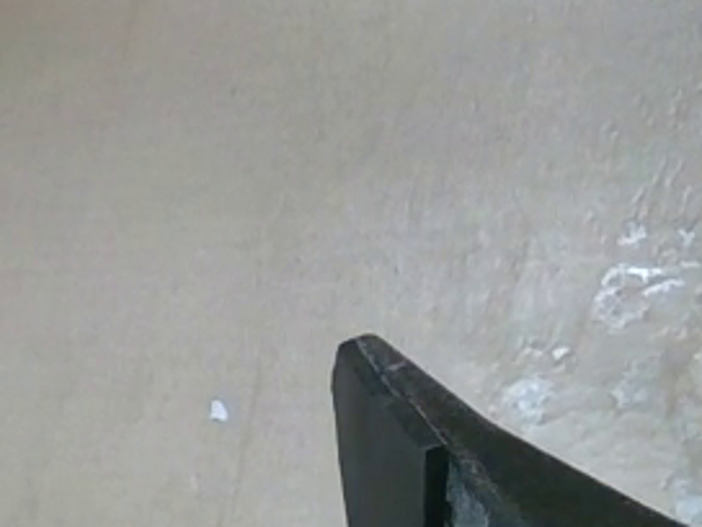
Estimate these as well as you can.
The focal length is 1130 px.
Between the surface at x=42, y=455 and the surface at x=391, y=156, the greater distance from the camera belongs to the surface at x=42, y=455.
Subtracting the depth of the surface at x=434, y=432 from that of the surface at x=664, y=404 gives 12.0 centimetres.
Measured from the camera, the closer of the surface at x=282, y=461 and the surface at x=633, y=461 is the surface at x=633, y=461.
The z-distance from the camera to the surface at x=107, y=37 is 31.0 centimetres.
